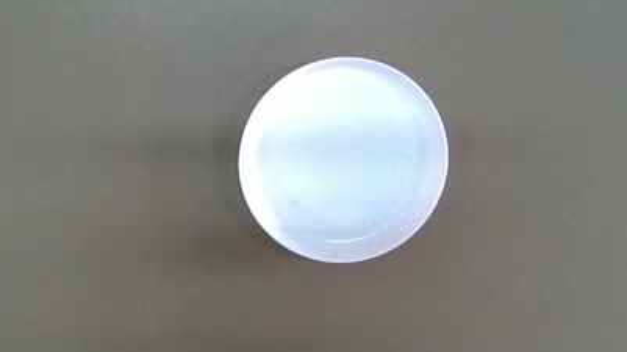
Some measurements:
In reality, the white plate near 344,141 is 18.5 centimetres wide.
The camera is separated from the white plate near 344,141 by 54.4 centimetres.
